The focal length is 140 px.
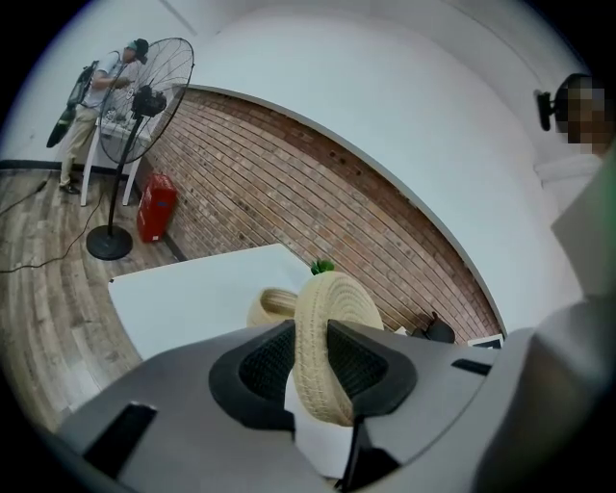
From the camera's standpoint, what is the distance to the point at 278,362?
7.6 cm

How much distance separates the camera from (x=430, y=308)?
2.597ft

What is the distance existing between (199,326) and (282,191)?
81.0 cm

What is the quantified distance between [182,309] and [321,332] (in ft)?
0.913

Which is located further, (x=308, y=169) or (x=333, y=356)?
(x=308, y=169)

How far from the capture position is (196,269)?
315mm

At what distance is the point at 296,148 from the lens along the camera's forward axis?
0.804m

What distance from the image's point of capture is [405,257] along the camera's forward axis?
786 mm

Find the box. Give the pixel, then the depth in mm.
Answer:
(268, 306), 340 mm

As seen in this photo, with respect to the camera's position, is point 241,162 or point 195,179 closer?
point 241,162

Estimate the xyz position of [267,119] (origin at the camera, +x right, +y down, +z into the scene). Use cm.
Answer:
(-29.7, -89.1, 80.1)

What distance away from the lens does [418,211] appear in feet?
2.421

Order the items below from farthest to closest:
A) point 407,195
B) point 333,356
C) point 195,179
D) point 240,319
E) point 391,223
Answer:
point 195,179, point 391,223, point 407,195, point 240,319, point 333,356

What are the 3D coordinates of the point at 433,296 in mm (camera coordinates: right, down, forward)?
(838, 331, 780)

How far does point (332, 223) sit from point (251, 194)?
0.555 metres

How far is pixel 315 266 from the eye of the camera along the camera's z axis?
1.781 ft

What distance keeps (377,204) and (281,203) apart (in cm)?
57.2

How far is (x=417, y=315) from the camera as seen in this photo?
0.813m
